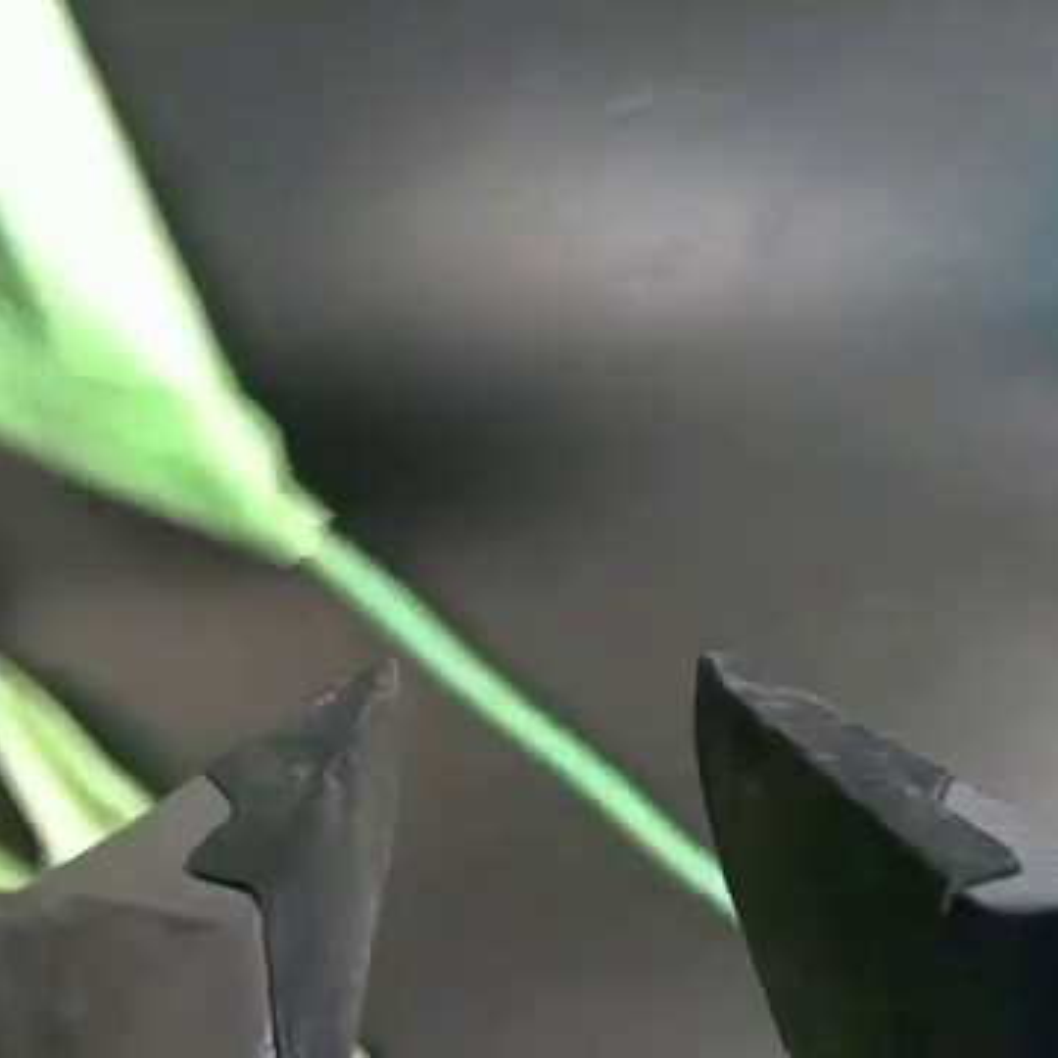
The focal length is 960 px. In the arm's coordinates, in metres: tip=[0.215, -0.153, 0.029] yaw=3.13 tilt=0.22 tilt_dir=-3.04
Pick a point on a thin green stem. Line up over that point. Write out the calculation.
Thin green stem: at (509, 715)
Where the gripper would land: (469, 562)
Offset right in the image ≈ 0.007 m
Offset up in the image ≈ -0.029 m
Image right, in the arm's axes = (cos(yaw), sin(yaw)) = (cos(3.13), sin(3.13)) = (-1.000, 0.012)
Image up, in the arm's axes = (-sin(yaw), cos(yaw)) = (-0.012, -1.000)
Move = offset right × image right + offset up × image up = 0.007 × (-1.000, 0.012) + (-0.029) × (-0.012, -1.000) = (-0.007, 0.029) m
New position = tip + move = (0.215, -0.153) + (-0.007, 0.029) = (0.208, -0.124) m
Distance to move = √((-0.007)² + 0.029²) = 0.030 m
Lined up before the move (within 0.02 m)? 0.030 ≥ 0.02, so no
